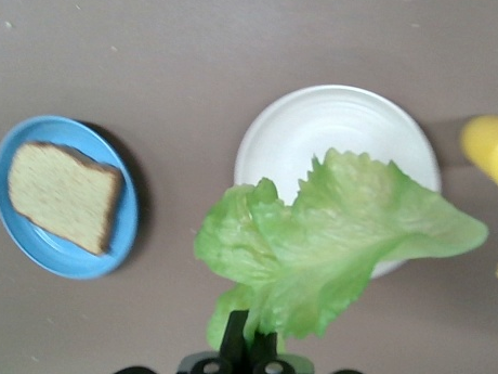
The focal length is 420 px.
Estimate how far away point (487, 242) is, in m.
0.417
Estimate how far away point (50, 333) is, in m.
0.583
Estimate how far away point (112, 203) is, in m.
0.487
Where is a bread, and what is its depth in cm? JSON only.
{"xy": [67, 193], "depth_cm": 49.4}
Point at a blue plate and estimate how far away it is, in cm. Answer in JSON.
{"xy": [53, 253], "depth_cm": 52.9}
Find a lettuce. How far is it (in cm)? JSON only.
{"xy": [300, 259], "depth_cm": 14.2}
